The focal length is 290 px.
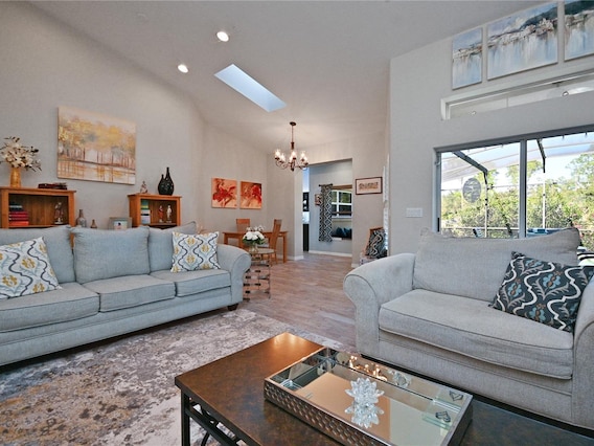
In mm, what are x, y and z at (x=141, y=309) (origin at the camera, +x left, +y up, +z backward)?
(1384, -774, -2655)

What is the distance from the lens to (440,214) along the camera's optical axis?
363 centimetres

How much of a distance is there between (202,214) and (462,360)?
600cm

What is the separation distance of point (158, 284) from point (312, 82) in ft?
12.0

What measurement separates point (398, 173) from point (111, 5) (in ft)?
14.1

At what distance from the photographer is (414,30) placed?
10.8 ft

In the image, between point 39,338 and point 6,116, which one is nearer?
point 39,338

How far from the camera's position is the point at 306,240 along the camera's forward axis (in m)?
9.49

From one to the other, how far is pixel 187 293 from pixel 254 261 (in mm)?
1200

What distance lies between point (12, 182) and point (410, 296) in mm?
4787

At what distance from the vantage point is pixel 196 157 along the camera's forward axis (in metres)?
6.17

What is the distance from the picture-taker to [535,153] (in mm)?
2998

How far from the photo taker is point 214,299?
3.14m

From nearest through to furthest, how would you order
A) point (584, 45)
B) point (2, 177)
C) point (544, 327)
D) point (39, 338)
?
point (544, 327) → point (39, 338) → point (584, 45) → point (2, 177)

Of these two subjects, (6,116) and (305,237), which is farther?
(305,237)

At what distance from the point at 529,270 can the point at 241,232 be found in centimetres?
575

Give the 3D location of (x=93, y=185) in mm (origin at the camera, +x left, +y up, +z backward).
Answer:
(3118, 570, -4596)

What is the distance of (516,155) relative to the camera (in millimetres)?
3141

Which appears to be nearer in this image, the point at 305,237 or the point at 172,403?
the point at 172,403

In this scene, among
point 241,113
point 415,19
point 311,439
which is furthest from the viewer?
point 241,113

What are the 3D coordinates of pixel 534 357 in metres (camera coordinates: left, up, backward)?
(-1.13, -0.64, -1.32)

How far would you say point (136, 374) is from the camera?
6.67ft

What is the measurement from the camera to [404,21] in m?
3.17
